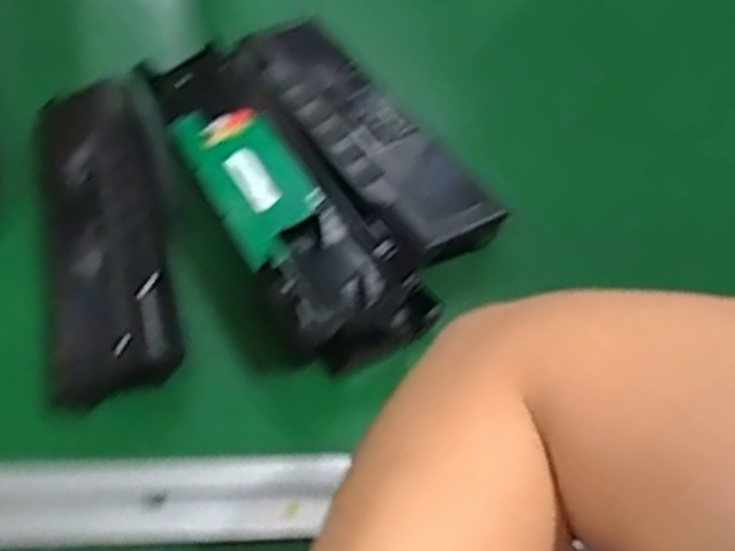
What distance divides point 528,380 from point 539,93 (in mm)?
449

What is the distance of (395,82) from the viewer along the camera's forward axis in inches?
42.98

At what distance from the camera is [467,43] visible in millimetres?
1037

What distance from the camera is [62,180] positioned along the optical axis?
0.566 m

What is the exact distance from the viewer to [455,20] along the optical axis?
39.92 inches

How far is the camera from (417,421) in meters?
0.279

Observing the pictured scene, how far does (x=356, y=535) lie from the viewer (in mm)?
258

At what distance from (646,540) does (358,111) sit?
0.398 meters

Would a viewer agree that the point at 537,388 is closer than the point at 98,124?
Yes

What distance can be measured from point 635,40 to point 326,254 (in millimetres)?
263

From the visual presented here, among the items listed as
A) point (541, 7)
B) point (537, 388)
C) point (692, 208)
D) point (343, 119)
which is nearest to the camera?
point (537, 388)

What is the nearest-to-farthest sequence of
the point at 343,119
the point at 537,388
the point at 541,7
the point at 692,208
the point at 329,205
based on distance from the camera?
1. the point at 537,388
2. the point at 329,205
3. the point at 343,119
4. the point at 692,208
5. the point at 541,7

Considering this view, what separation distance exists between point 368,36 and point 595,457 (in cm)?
85.9

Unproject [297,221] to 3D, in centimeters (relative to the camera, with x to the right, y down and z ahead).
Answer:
(-4.0, -3.1, 51.6)

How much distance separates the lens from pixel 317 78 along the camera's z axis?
61.7cm

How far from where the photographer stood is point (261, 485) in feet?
1.467

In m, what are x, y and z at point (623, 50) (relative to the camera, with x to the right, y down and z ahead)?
(0.171, -0.151, 0.608)

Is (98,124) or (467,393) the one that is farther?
(98,124)

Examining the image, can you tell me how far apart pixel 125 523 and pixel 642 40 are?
17.09 inches

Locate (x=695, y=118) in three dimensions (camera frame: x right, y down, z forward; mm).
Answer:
(218, -105, 607)

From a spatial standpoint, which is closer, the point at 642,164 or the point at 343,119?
the point at 343,119

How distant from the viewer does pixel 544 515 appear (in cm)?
25.4

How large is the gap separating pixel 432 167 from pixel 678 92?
0.594 ft
